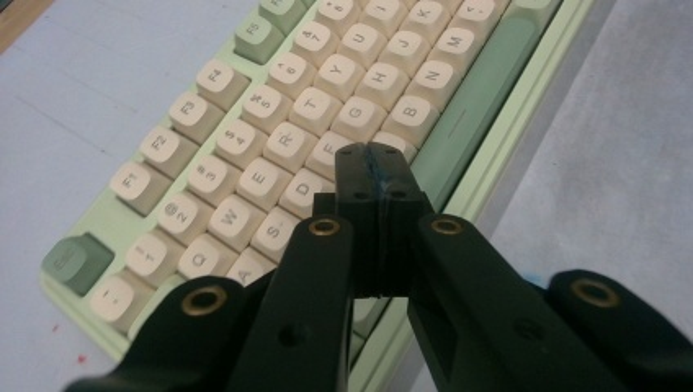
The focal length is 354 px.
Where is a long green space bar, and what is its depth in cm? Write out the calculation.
Pixel: (477, 92)
Edge pixels: (454, 92), (493, 117)
Apparent span = sqrt((493 - 454)^2 + (117 - 92)^2) = 46 px
Physical span ≈ 1.8 cm
Depth = focal length * physical span / apparent span = 354 * 1.8 / 46 = 13.9 cm
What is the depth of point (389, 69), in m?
0.14
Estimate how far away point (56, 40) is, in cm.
25.7
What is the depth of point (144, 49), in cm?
23.2
